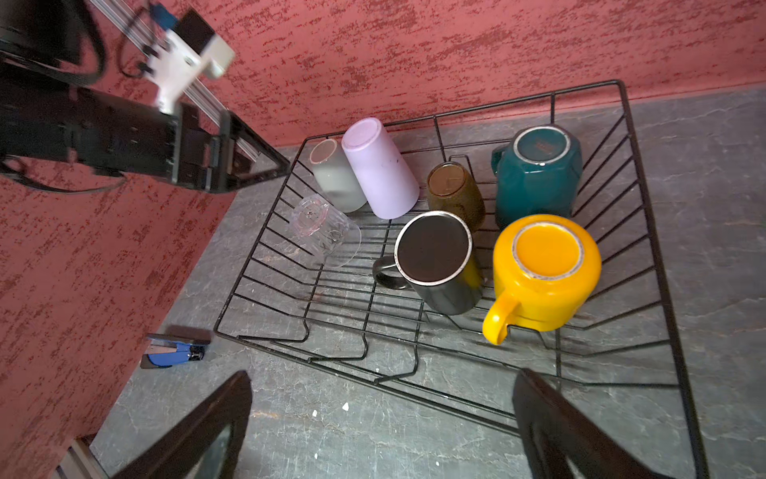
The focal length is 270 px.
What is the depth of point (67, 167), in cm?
50.9
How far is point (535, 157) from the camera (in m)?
0.253
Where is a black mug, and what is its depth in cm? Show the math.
Pixel: (440, 265)
Edges: (420, 296), (457, 216)
Span in the image = √((457 − 420)² + (296 − 216)²) = 88 px
Actual span ≈ 8.5 cm
Distance = focal length × actual span / span in the image = 270 × 8.5 / 88 = 26.1 cm
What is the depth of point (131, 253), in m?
0.602
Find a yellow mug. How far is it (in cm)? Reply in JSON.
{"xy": [544, 271], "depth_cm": 21.7}
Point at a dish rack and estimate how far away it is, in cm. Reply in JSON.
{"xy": [646, 207], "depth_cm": 21.9}
